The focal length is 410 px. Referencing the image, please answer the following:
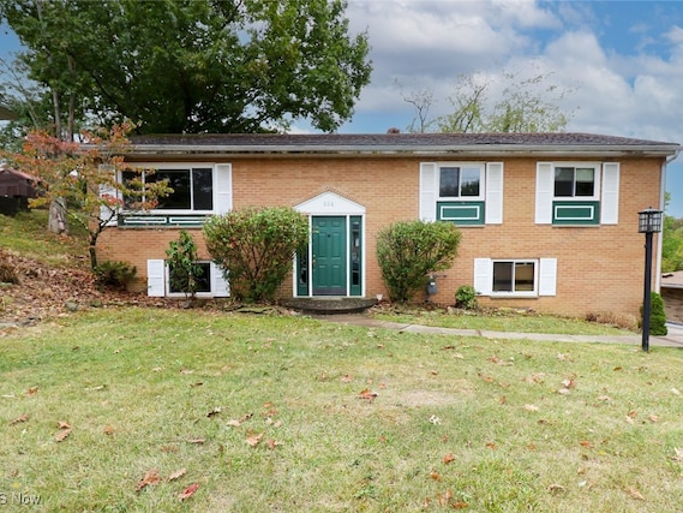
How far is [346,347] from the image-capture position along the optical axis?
6361mm

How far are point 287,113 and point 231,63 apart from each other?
3993 mm

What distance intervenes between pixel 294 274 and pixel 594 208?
336 inches

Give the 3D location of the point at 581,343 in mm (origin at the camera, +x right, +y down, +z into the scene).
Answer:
(4462, 1604, 7387)

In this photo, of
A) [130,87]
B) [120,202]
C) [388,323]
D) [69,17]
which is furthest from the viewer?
[130,87]

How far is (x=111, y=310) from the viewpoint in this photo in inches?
355

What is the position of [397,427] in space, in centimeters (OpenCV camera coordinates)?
(50, 151, 360)

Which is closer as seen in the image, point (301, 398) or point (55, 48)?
point (301, 398)

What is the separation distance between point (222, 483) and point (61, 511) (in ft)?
3.07

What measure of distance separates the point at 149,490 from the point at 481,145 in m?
10.4

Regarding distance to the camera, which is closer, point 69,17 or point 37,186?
point 37,186

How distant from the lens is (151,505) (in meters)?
2.61

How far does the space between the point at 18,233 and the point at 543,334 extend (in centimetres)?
1712

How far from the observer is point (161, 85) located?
740 inches

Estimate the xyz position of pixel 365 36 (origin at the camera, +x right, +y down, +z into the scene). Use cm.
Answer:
(131, -1174, 2173)

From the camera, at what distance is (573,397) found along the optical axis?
14.4ft

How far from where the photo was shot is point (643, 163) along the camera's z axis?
1079 centimetres

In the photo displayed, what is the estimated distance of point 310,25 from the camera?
65.6 ft

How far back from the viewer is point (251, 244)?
394 inches

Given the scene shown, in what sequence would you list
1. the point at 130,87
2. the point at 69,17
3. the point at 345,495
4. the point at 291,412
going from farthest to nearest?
the point at 130,87
the point at 69,17
the point at 291,412
the point at 345,495

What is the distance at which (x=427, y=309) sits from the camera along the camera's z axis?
10.7 metres

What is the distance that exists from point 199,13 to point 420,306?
15.6 metres
